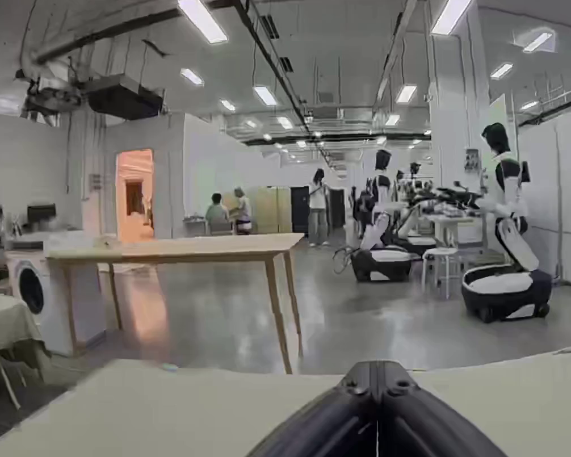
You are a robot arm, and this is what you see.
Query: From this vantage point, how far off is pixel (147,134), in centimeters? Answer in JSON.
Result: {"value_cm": 700.7}
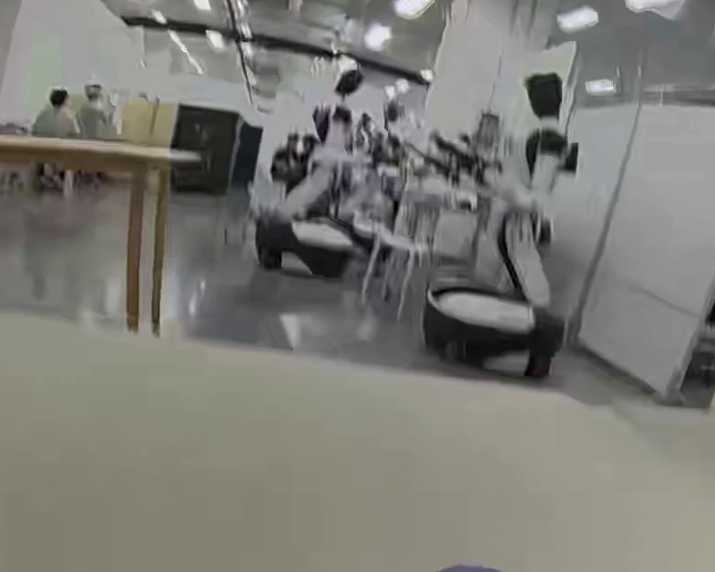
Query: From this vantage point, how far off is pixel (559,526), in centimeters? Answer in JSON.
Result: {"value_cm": 52.5}
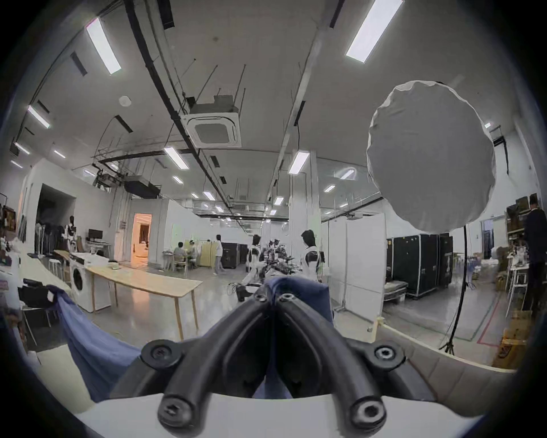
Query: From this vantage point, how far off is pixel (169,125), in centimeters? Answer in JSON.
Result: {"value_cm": 426.2}
